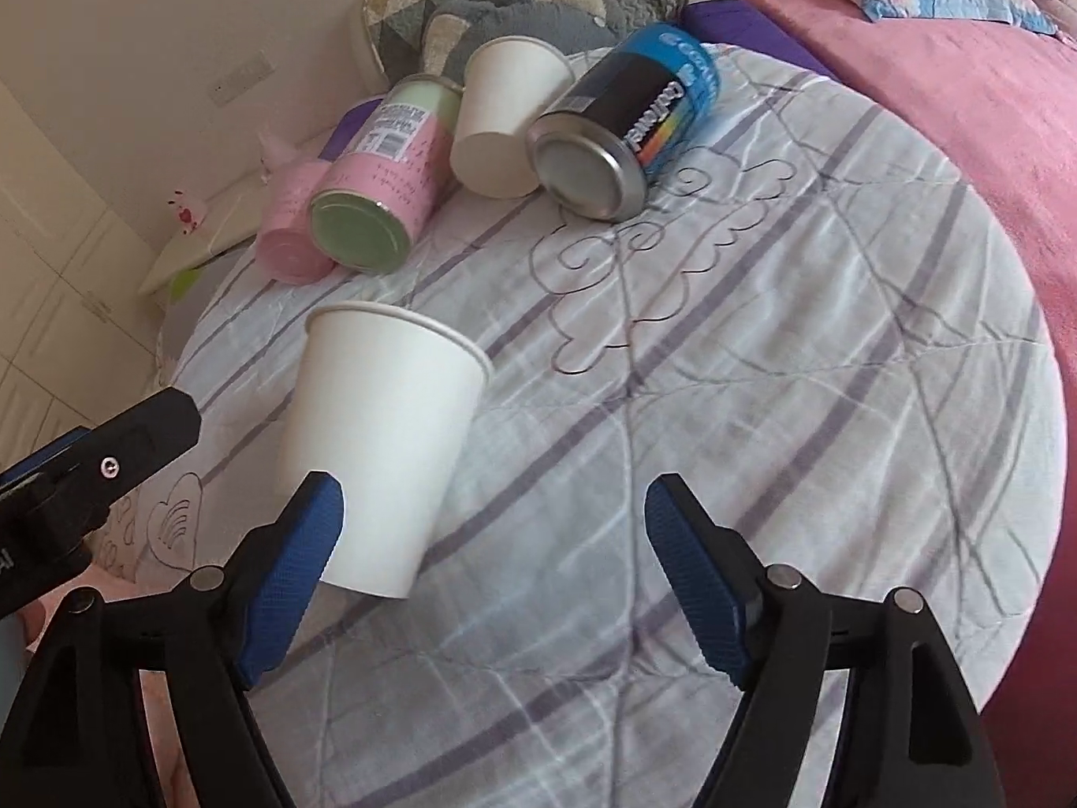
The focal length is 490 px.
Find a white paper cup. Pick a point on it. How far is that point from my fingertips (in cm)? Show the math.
Where the fingertips would meet: pixel (494, 489), depth ≈ 12.9 cm
White paper cup: pixel (389, 389), depth ≈ 15.0 cm
Ahead = object depth − fingertip depth = 15.0 − 12.9 = 2.1 cm
Right of the fingertips ≈ -3.3 cm
Down from the fingertips ≈ -2.6 cm
Distance = √(ahead² + right² + down²) = √(2.1² + (-3.3)² + (-2.6)²) = 4.7 cm
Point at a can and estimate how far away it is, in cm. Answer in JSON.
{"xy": [599, 147], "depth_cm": 18.7}
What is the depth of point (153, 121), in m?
1.202
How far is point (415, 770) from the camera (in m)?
0.116
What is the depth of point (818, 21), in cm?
51.9
